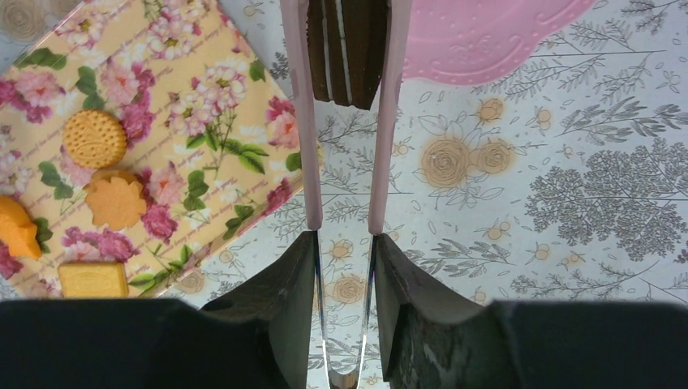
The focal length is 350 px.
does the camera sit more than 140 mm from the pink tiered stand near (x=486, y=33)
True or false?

true

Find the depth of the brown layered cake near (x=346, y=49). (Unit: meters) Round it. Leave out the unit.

0.12

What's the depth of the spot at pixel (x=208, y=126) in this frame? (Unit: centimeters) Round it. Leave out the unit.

29

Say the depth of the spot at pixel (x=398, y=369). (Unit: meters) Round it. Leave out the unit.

0.07

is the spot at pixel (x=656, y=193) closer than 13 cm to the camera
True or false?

false

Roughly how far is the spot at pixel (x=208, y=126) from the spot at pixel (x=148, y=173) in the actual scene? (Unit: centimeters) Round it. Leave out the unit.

7

